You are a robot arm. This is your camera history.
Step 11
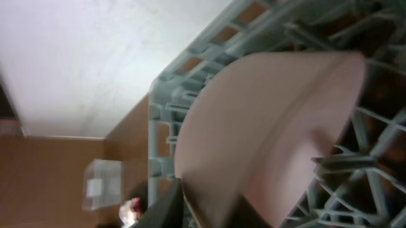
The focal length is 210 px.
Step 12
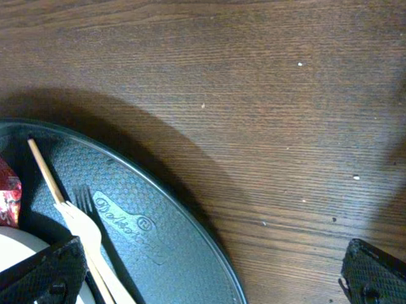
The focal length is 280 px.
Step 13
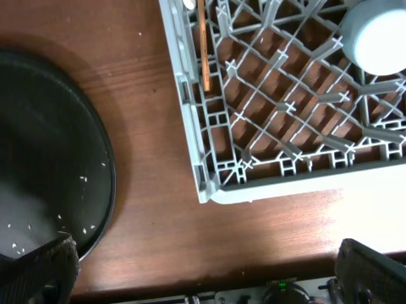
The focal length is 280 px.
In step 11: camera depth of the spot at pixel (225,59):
0.288 metres
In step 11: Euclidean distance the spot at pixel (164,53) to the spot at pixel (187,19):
0.123 metres
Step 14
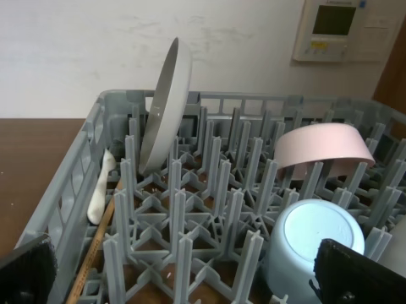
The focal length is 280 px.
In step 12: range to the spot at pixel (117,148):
0.223 metres
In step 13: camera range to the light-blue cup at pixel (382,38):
0.244 metres
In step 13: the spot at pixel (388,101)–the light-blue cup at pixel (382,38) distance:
0.123 metres
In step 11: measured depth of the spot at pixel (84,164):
1.148 metres
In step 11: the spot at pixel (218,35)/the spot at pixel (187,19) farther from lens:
the spot at pixel (187,19)
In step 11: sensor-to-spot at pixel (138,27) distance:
0.406 metres
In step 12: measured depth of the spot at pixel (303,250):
0.200 metres
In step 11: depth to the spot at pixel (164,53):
0.495 metres
